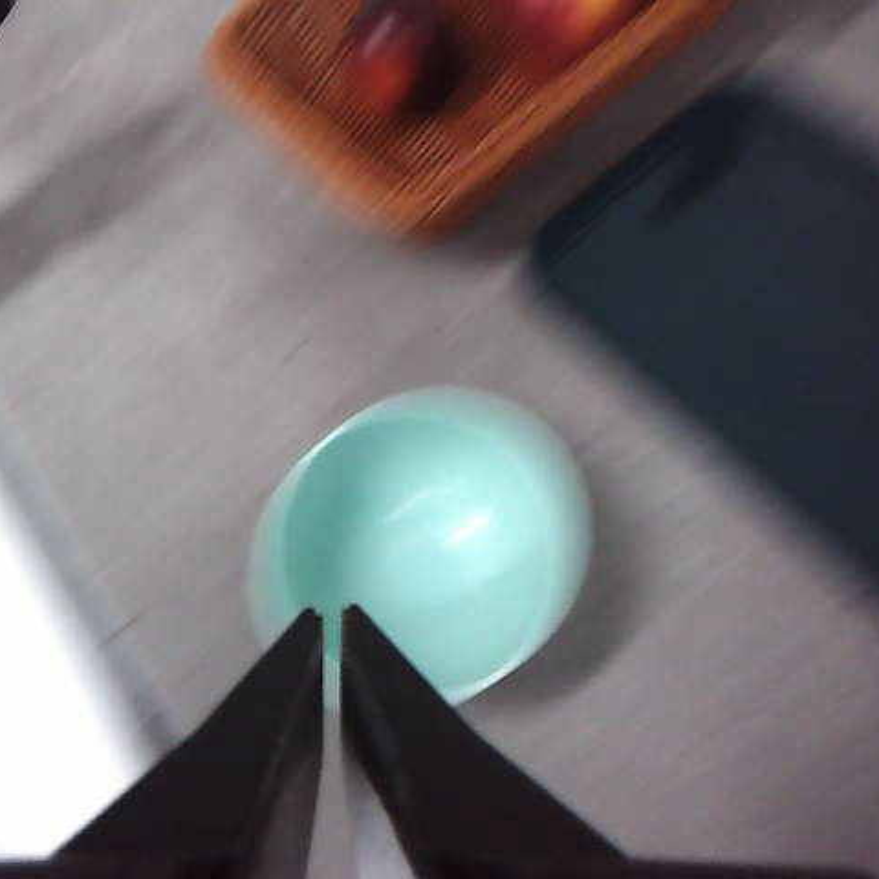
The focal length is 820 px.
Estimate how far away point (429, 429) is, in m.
0.351
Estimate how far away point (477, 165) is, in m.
0.376
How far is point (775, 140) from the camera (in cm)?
41.1
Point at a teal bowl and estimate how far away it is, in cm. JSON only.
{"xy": [436, 513], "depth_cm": 36.8}
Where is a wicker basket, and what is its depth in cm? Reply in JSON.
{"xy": [282, 74], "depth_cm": 48.7}
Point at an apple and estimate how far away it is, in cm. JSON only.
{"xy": [400, 72], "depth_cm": 42.9}
